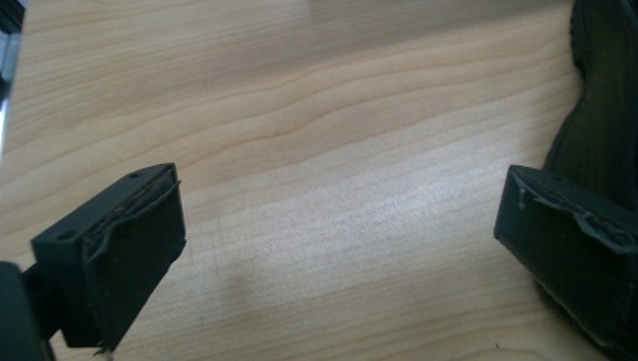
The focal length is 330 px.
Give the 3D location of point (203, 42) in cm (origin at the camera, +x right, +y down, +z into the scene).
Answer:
(-6.2, -7.4, 17.5)

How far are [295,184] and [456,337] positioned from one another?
8.1cm

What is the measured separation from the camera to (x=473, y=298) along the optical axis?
115 mm

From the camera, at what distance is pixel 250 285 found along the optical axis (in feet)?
0.390

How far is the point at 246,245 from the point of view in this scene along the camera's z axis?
126mm

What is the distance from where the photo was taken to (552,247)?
0.236ft

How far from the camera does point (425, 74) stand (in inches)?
6.35

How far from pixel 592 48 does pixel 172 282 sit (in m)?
0.218

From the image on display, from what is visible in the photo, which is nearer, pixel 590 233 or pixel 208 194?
pixel 590 233

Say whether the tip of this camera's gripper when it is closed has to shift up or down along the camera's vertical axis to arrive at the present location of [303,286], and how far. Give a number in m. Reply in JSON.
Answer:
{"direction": "down", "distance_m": 0.036}

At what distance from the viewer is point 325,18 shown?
18.1 cm

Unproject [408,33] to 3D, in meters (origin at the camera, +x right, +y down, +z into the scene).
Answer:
(0.048, -0.079, 0.174)

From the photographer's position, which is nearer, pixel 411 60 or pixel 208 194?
pixel 208 194

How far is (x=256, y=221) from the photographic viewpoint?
130 mm

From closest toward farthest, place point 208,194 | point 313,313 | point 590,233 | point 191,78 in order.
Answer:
point 590,233, point 313,313, point 208,194, point 191,78

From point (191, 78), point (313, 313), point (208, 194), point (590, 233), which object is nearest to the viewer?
point (590, 233)

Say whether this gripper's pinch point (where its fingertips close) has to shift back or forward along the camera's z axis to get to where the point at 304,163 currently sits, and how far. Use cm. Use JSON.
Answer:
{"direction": "forward", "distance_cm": 2.9}

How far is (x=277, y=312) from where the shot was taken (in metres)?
0.115

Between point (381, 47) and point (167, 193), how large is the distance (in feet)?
0.438

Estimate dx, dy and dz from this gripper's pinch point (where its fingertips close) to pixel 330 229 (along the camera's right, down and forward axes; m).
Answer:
(-0.006, 0.017, 0.016)

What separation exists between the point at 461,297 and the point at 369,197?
49mm

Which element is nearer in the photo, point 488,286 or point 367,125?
point 488,286

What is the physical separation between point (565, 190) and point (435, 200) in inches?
2.36

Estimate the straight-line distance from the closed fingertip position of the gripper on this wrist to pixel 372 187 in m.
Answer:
0.026

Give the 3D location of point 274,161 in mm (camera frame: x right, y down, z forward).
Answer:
(-19, -8, 141)

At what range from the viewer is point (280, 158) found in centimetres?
14.2

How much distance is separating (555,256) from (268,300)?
0.287ft
